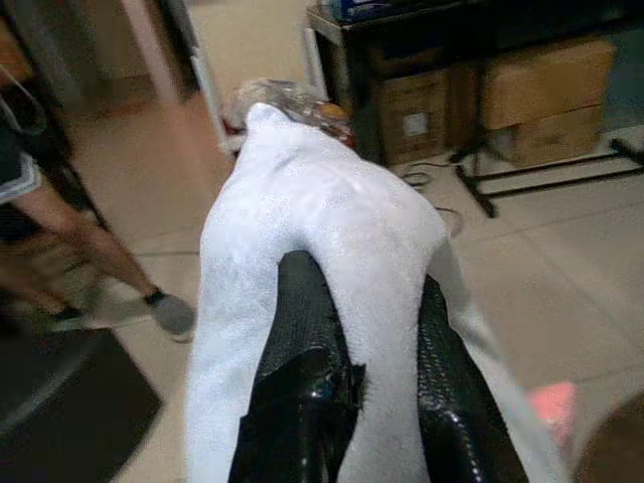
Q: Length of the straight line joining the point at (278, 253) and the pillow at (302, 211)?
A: Estimated: 0.5 inches.
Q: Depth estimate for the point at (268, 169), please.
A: Maybe 5.1 inches.
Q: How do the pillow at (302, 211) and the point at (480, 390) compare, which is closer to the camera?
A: The closer one is the point at (480, 390).
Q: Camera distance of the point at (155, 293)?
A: About 49.9 inches.
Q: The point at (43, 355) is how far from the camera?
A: 34.7 inches, roughly.
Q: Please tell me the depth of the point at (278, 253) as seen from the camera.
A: It's roughly 3.9 inches from the lens.
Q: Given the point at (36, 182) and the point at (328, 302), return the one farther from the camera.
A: My answer is the point at (36, 182).
